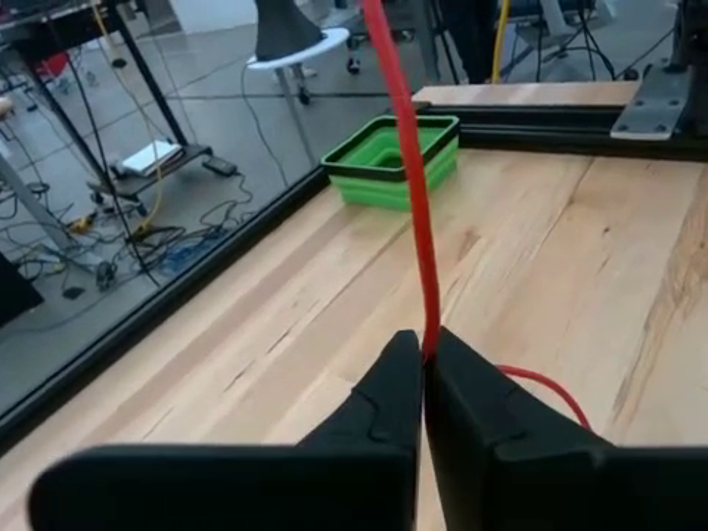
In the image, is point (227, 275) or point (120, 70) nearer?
point (227, 275)

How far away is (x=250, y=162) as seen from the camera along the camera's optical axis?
2708mm

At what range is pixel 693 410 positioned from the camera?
0.780ft

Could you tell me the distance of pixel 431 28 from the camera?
2472mm

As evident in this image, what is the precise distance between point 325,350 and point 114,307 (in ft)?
6.205

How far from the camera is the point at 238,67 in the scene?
4.171 m

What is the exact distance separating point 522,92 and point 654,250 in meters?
0.350

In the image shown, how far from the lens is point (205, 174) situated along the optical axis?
108.49 inches

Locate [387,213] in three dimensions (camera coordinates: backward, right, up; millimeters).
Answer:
(-478, 34, 52)

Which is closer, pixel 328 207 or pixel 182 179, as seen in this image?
pixel 328 207

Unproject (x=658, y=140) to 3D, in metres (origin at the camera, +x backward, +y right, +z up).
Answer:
(-0.404, 0.268, 0.110)

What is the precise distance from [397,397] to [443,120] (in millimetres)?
470

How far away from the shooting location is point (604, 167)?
0.432 meters

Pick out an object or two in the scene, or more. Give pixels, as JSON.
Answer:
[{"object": "red cord", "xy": [428, 283]}]

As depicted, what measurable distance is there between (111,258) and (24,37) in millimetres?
1023

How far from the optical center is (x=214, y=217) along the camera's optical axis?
2.292 metres

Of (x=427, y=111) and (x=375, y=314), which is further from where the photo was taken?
(x=427, y=111)

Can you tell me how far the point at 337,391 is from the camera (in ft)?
1.048
